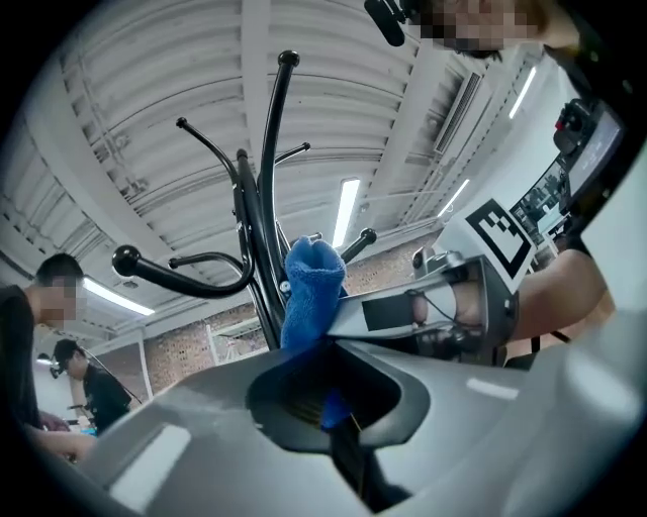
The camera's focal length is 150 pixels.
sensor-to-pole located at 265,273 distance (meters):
0.14
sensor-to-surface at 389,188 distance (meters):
2.12
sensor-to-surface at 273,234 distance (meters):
0.14
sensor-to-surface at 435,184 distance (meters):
2.40
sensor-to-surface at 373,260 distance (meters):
3.39
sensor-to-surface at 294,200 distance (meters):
1.96
